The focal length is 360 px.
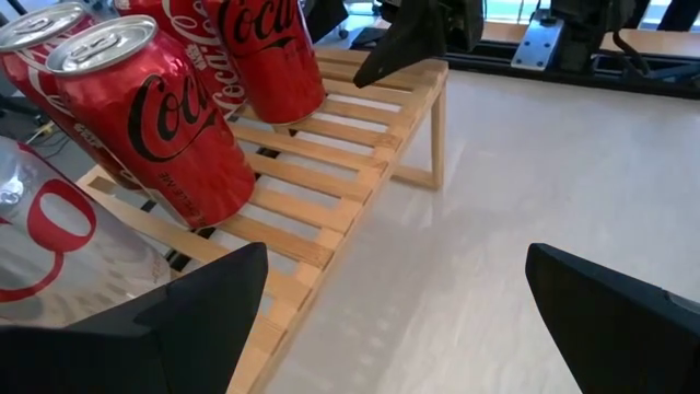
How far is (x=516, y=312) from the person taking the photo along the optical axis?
34.5 centimetres

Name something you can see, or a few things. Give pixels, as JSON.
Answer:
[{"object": "shelf", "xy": [327, 197]}]

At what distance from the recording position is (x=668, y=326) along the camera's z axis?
0.06 meters

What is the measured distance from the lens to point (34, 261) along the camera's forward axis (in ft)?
0.47

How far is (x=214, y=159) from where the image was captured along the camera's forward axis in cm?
21.7

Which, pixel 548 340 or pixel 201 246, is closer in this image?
pixel 201 246

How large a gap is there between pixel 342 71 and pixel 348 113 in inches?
2.69

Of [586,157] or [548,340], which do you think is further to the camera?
[586,157]

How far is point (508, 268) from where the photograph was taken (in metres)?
0.38

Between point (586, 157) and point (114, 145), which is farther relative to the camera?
point (586, 157)

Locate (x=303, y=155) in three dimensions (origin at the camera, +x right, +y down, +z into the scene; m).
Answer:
(-0.039, -0.035, 0.282)

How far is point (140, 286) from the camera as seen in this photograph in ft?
0.62

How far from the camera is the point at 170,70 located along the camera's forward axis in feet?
0.57

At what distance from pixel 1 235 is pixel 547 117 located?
574mm

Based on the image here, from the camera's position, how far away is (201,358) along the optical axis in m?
0.07

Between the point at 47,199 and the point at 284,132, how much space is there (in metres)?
0.19

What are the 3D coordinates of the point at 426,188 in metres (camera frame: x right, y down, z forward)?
(0.095, -0.015, 0.463)

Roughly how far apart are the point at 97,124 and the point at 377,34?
2.061 feet
